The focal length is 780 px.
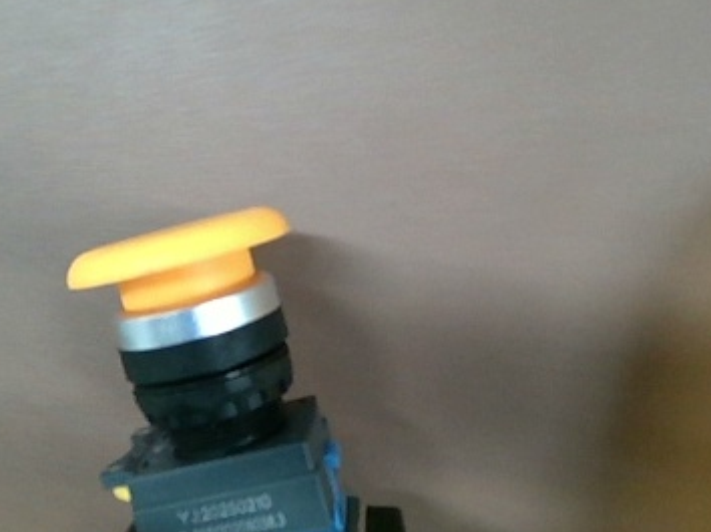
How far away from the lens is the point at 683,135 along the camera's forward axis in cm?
16.1

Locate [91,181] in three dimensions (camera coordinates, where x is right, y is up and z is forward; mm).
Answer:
(-57, 18, 166)

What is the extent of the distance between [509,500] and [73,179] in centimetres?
11.8

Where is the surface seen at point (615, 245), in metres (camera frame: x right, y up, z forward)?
(0.054, 0.004, 0.164)

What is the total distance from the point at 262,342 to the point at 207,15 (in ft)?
0.248

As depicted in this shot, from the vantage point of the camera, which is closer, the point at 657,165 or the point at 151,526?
the point at 151,526

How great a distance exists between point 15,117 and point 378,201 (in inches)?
3.18

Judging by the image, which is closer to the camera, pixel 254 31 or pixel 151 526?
pixel 151 526

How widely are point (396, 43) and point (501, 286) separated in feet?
0.182

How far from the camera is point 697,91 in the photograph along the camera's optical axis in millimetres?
160

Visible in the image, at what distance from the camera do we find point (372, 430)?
0.171 m

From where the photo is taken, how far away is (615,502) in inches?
6.69

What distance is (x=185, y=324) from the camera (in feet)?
0.399

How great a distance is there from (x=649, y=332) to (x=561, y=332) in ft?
0.060

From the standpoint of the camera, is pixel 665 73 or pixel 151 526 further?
pixel 665 73

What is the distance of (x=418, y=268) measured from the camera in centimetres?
16.7

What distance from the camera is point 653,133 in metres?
0.161

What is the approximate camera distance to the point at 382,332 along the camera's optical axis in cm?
16.9

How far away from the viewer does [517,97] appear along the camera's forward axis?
0.162 m

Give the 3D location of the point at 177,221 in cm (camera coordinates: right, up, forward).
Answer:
(-3.8, 1.0, 16.7)

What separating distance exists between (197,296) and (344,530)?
48mm
